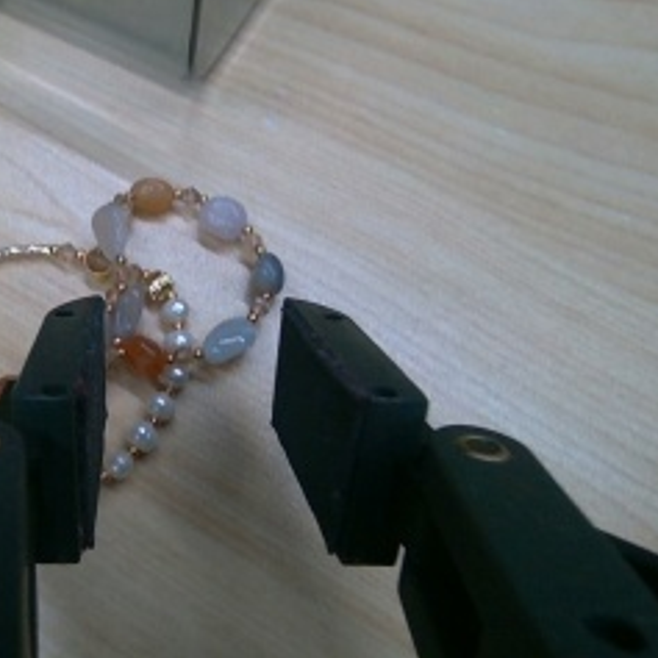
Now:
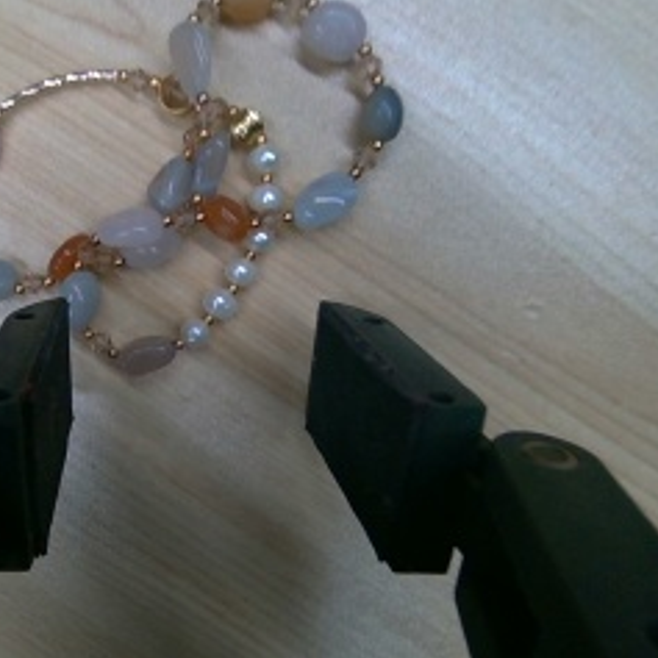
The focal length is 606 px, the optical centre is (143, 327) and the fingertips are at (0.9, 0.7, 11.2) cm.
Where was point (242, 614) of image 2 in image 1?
out of view
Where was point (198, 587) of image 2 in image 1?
out of view
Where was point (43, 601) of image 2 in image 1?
out of view
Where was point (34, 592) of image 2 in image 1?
out of view
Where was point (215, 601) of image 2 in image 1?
out of view
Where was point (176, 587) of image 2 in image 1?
out of view
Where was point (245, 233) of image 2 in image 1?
[162, 368]
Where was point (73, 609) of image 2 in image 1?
out of view
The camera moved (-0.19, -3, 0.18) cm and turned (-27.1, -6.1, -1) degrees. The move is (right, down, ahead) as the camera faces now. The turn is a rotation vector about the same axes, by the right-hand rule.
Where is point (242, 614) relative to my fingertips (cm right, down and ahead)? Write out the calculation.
In image 1: out of view, so can't triangulate
Depth by eye ≈ 12.1 cm
Right of the camera = (x − centre x) × depth ÷ focal length = (242 − 143) × 12.1 ÷ 606 = 2.0 cm
Down from the camera = (y − centre y) × depth ÷ focal length = (614 − 327) × 12.1 ÷ 606 = 5.7 cm
Offset = (right, down, depth) − fingertips = (2.0, 5.7, 12.1) − (0.9, 0.7, 11.2) = (1.1, 5.0, 0.9) cm
Would the fingertips close on that exact spot? no
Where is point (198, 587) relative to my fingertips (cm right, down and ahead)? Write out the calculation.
In image 1: out of view, so can't triangulate
Depth by eye ≈ 12.2 cm
Right of the camera = (x − centre x) × depth ÷ focal length = (198 − 143) × 12.2 ÷ 606 = 1.1 cm
Down from the camera = (y − centre y) × depth ÷ focal length = (587 − 327) × 12.2 ÷ 606 = 5.2 cm
Offset = (right, down, depth) − fingertips = (1.1, 5.2, 12.2) − (0.9, 0.7, 11.2) = (0.2, 4.5, 1.0) cm
Would the fingertips close on that exact spot? no
